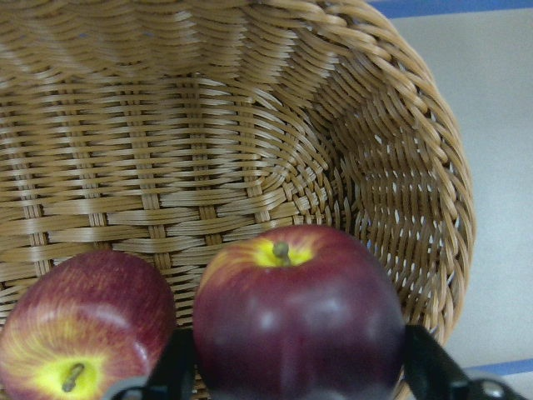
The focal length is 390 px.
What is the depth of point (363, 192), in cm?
22.7
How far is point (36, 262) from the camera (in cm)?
22.0
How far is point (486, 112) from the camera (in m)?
0.239
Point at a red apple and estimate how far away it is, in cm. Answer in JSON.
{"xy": [301, 322], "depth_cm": 12.3}
